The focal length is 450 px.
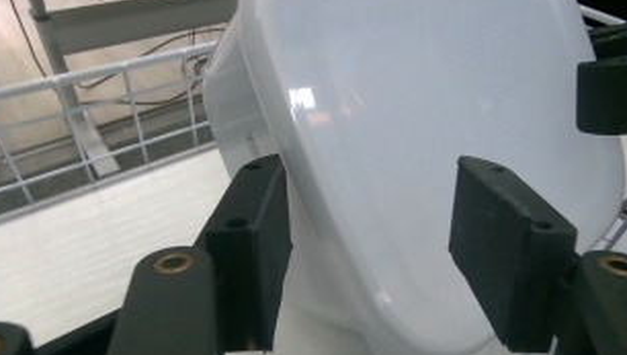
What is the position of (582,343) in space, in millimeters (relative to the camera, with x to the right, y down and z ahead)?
(40, 25, 62)

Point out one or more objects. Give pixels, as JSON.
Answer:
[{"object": "container", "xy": [421, 111]}]

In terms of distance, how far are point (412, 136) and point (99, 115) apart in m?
1.797

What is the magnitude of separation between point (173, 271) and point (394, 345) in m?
0.074

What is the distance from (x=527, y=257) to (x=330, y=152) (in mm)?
58

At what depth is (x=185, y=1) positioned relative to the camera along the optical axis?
5.185 feet

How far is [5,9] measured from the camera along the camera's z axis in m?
2.314

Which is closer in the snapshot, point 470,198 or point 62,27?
point 470,198

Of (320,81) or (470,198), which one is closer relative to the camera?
(470,198)

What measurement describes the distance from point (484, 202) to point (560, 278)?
21mm

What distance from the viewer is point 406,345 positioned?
0.117 meters

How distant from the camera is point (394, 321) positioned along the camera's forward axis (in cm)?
11.6

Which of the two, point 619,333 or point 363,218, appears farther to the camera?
point 363,218

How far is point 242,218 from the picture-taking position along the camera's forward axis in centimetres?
7.8

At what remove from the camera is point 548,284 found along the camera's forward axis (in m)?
0.071

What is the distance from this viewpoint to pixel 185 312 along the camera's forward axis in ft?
0.189

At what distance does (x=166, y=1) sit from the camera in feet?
5.087

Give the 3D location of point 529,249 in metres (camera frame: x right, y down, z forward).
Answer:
(0.035, 0.012, 0.070)
